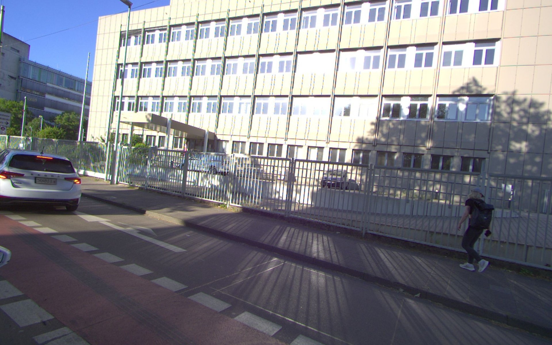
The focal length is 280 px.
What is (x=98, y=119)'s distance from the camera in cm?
4331

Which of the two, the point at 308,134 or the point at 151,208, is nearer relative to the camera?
the point at 151,208

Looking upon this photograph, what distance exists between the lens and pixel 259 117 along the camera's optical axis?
32.8 meters

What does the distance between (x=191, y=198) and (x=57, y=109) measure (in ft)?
281

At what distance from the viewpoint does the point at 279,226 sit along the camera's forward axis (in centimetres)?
834

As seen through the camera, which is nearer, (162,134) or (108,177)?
(108,177)

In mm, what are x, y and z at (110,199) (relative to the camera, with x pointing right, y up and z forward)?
(-5851, -669, 9936)

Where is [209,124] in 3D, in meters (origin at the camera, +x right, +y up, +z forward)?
(-8.44, 6.71, 35.48)

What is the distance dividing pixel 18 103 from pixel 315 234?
80.1 metres

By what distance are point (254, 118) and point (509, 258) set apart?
2905 cm

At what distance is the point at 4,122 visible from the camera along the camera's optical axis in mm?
21543

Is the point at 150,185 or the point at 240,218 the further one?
the point at 150,185

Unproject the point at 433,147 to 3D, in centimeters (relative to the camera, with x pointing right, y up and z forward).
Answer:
(1417, 285, 2578)

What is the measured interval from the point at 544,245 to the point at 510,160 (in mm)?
21020

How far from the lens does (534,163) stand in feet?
75.3

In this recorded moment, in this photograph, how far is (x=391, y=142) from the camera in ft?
88.9

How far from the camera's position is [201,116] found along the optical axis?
36.0m

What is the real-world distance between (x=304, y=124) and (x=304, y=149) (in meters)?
2.69

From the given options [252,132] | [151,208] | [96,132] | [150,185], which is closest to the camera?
[151,208]

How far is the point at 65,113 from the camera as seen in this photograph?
71.0 meters

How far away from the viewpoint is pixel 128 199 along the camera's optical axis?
1046 cm

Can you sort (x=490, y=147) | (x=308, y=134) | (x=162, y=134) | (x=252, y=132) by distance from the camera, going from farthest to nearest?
(x=162, y=134), (x=252, y=132), (x=308, y=134), (x=490, y=147)

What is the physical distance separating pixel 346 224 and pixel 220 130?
94.7 ft
